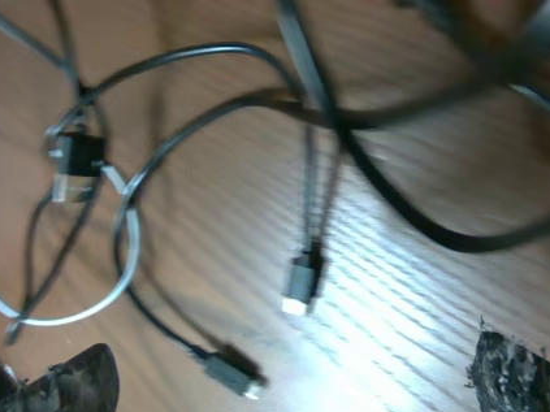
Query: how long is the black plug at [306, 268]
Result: Approximately 2.8 cm.
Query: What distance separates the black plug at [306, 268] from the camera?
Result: Somewhere near 15.4 cm.
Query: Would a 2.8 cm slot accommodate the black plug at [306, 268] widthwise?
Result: Yes.
